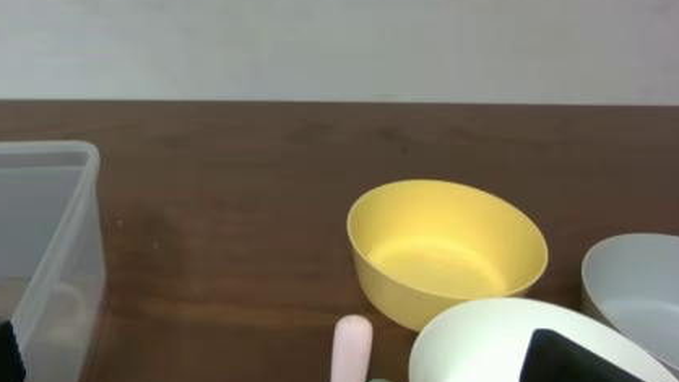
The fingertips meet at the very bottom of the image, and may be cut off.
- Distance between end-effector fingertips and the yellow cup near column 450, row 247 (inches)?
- About 12.4 inches
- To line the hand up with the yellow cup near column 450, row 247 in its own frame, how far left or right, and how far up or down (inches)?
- 5.2 inches right, then 5.3 inches down
